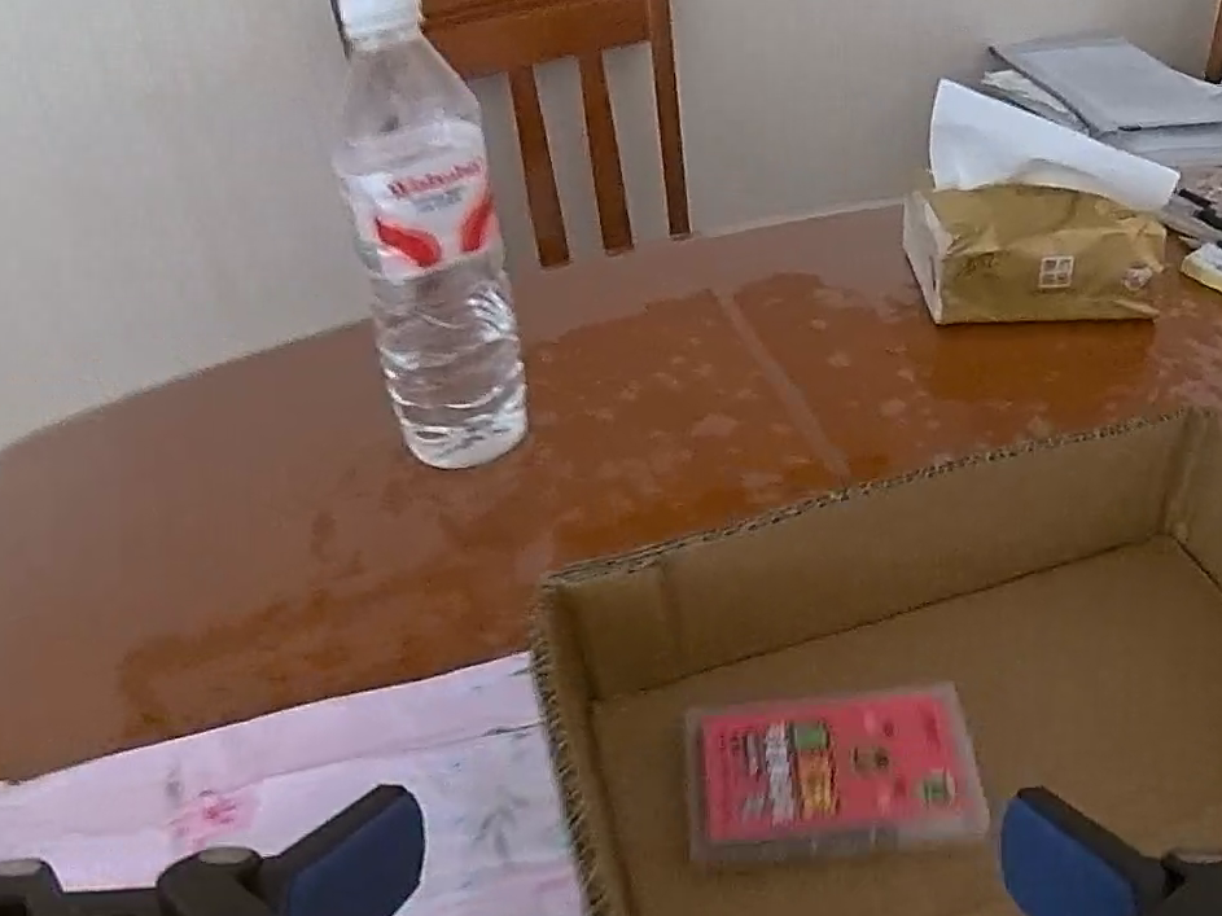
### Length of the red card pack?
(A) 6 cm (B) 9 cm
(B)

